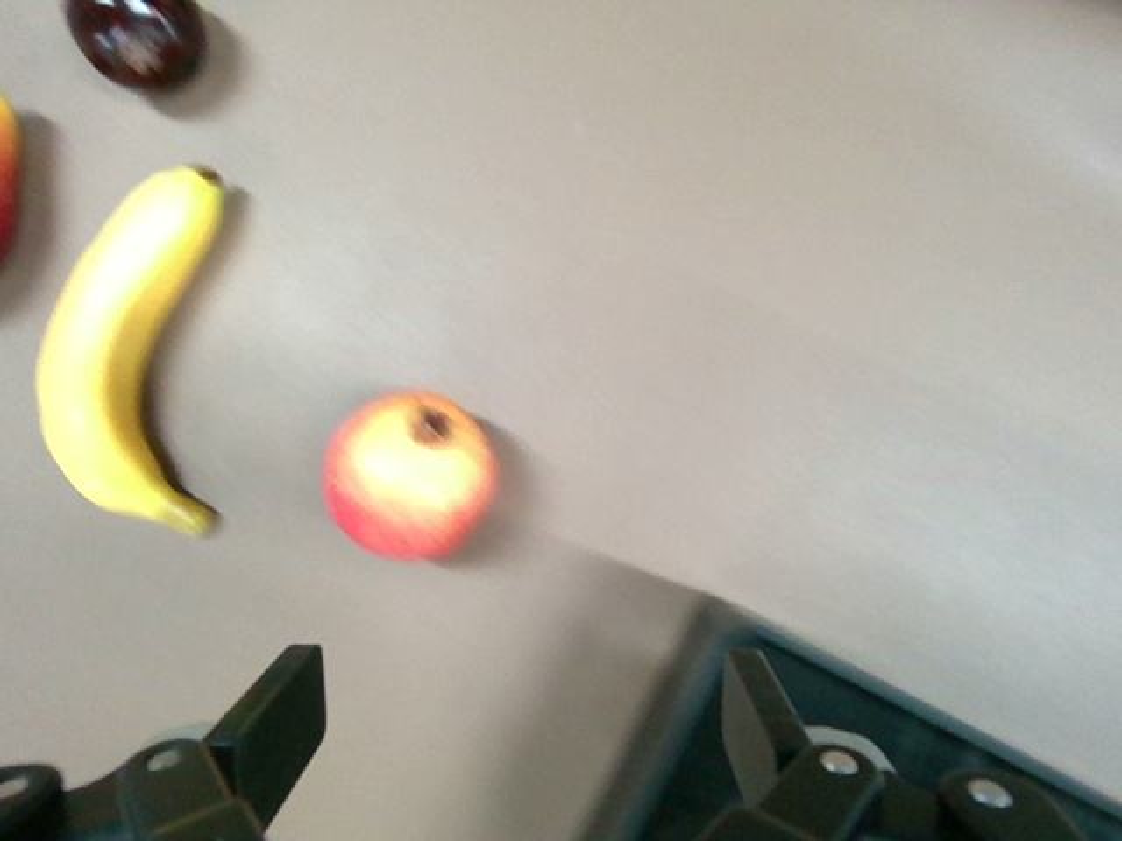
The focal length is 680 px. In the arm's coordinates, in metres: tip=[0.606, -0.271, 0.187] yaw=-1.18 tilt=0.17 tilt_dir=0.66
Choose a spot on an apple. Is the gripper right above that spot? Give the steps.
Apple: at (411, 468)
Where the gripper would land: (565, 574)
Error right in the picture ≈ -0.061 m
Error up in the picture ≈ 0.055 m
Picture right, in the arm's axes = (cos(yaw), sin(yaw)) = (cos(-1.18), sin(-1.18)) = (0.381, -0.925)
Picture up, in the arm's axes = (-sin(yaw), cos(yaw)) = (0.925, 0.381)
Move = error right × picture right + error up × picture up = -0.061 × (0.381, -0.925) + 0.055 × (0.925, 0.381) = (0.028, 0.077) m
Target = tip + move = (0.606, -0.271) + (0.028, 0.077) = (0.634, -0.194) m
Length of the move = √(0.028² + 0.077²) = 0.082 m
Lined up (within 0.02 m)? 0.082 ≥ 0.02, so no
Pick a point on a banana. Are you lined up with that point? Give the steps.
Banana: at (123, 289)
Where the gripper would land: (565, 574)
Error right in the picture ≈ -0.222 m
Error up in the picture ≈ 0.150 m
Picture right, in the arm's axes = (cos(yaw), sin(yaw)) = (cos(-1.18), sin(-1.18)) = (0.381, -0.925)
Picture up, in the arm's axes = (-sin(yaw), cos(yaw)) = (0.925, 0.381)
Move = error right × picture right + error up × picture up = -0.222 × (0.381, -0.925) + 0.150 × (0.925, 0.381) = (0.054, 0.263) m
Target = tip + move = (0.606, -0.271) + (0.054, 0.263) = (0.660, -0.008) m
Length of the move = √(0.054² + 0.263²) = 0.268 m
Lined up (within 0.02 m)? 0.268 ≥ 0.02, so no
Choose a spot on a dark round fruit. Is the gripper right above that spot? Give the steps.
Dark round fruit: at (146, 44)
Where the gripper would land: (565, 574)
Error right in the picture ≈ -0.203 m
Error up in the picture ≈ 0.271 m
Picture right, in the arm's axes = (cos(yaw), sin(yaw)) = (cos(-1.18), sin(-1.18)) = (0.381, -0.925)
Picture up, in the arm's axes = (-sin(yaw), cos(yaw)) = (0.925, 0.381)
Move = error right × picture right + error up × picture up = -0.203 × (0.381, -0.925) + 0.271 × (0.925, 0.381) = (0.173, 0.291) m
Target = tip + move = (0.606, -0.271) + (0.173, 0.291) = (0.779, 0.020) m
Length of the move = √(0.173² + 0.291²) = 0.339 m
Lined up (within 0.02 m)? 0.339 ≥ 0.02, so no
